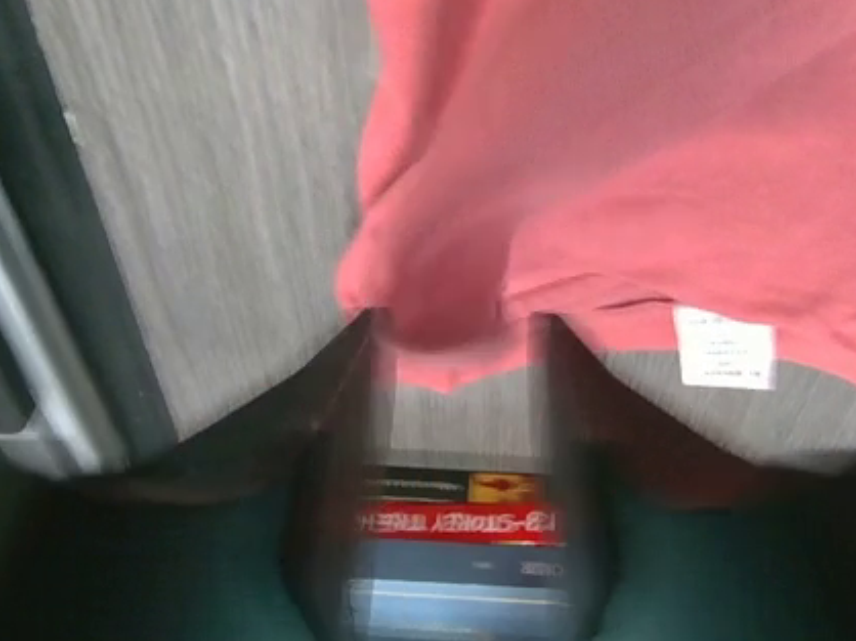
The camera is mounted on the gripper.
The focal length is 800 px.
gripper aperture needed for the tag located at (725, 351), in m? No need to be exact. Answer: 0.03
